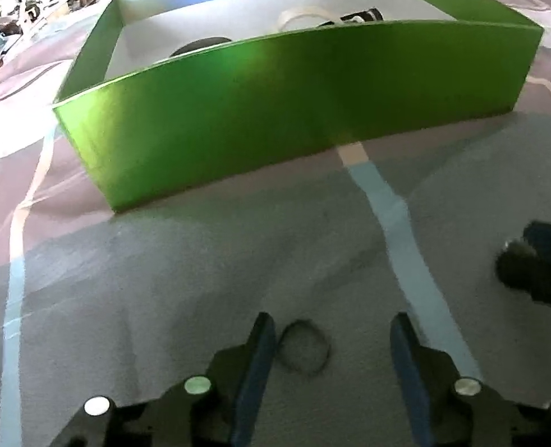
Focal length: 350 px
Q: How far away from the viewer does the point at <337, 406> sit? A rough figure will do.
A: 11 cm.
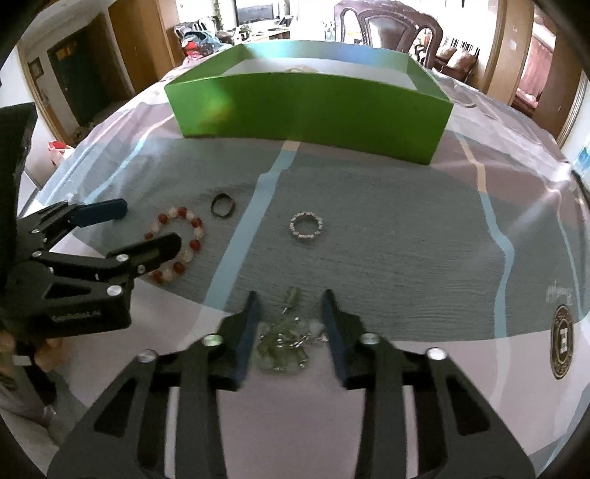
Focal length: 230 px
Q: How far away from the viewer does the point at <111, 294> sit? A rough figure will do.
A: 7 cm.
